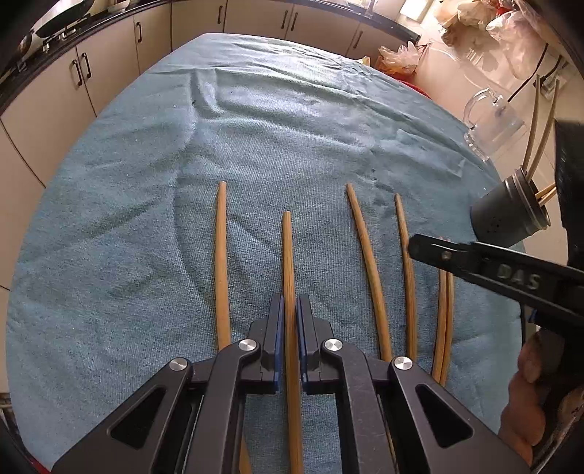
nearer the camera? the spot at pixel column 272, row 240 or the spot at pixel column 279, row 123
The spot at pixel column 272, row 240.

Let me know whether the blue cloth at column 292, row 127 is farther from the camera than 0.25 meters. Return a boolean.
False

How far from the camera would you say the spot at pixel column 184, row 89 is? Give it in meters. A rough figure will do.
Approximately 0.18 meters.

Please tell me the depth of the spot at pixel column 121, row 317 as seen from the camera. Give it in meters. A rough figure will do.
Approximately 0.10 meters.

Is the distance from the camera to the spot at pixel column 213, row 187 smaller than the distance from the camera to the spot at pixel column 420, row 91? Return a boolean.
True

